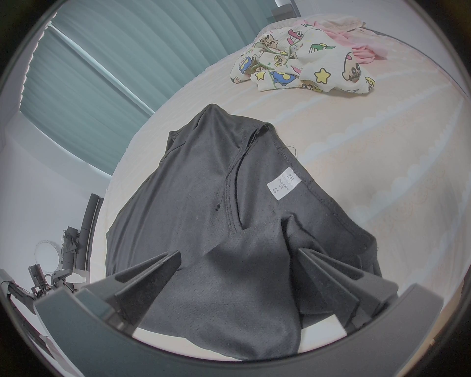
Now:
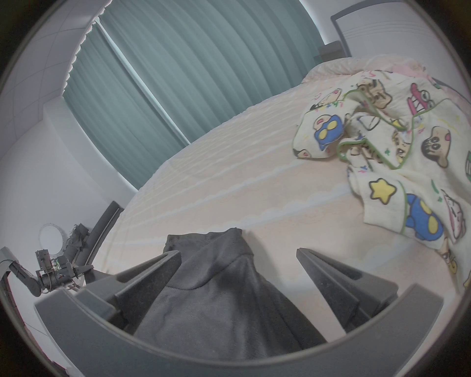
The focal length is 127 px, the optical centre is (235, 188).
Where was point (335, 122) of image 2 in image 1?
[247, 59]
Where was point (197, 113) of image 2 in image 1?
[158, 82]
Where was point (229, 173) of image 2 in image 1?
[198, 104]
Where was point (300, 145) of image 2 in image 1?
[233, 75]
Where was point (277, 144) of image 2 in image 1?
[225, 82]
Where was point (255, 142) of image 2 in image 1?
[212, 86]
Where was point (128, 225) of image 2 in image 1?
[121, 183]
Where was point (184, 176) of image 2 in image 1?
[162, 125]
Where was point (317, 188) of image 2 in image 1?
[242, 89]
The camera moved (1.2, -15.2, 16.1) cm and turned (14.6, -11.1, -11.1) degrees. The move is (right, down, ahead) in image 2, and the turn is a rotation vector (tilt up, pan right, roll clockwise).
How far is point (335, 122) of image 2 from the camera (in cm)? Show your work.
Same point in image 1: (247, 59)
Lens distortion: too large to triangulate
Depth ≈ 11.8 cm
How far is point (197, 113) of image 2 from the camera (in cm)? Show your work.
Same point in image 1: (158, 82)
Lens distortion: too large to triangulate
Depth ≈ 121.8 cm
